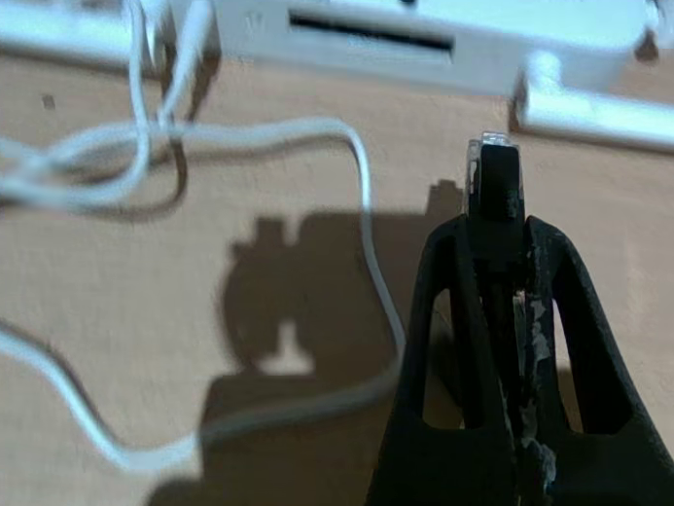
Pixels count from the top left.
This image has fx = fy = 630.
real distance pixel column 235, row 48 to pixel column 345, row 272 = 9.1 cm
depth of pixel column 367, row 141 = 22.3 cm
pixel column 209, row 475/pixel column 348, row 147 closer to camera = pixel column 209, row 475
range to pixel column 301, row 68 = 23.4 cm
